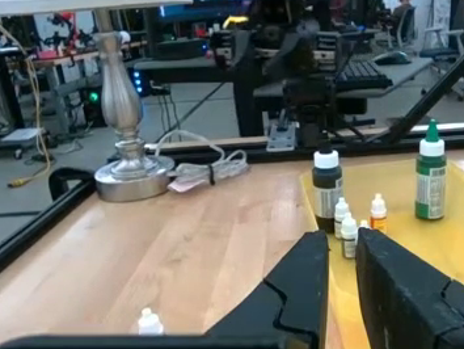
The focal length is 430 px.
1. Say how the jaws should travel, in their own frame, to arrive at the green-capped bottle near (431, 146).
In the end effector's own frame, reaching the green-capped bottle near (431, 146) takes a move of 140 mm right, 87 mm down and 359 mm forward.
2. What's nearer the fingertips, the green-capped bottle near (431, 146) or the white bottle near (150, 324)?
Between the green-capped bottle near (431, 146) and the white bottle near (150, 324), the end effector is closest to the white bottle.
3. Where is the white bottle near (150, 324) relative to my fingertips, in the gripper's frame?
Measured from the fingertips in the end effector's frame, the white bottle near (150, 324) lies 126 mm left, 175 mm down and 172 mm forward.
